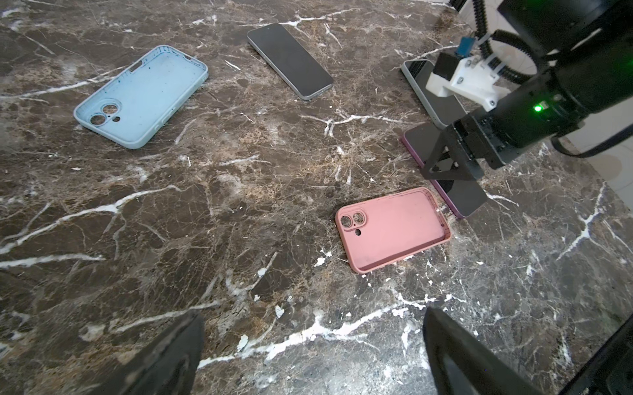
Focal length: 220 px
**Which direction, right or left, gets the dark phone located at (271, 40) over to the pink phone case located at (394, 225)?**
right

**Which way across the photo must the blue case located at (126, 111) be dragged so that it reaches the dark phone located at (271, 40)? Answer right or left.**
right

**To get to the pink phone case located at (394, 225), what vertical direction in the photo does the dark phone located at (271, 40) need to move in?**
down

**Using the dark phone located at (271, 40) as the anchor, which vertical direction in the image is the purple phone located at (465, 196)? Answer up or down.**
down

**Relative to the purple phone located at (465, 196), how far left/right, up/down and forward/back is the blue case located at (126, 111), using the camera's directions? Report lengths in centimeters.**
left 44.3, then up 9.3, then back 7.0

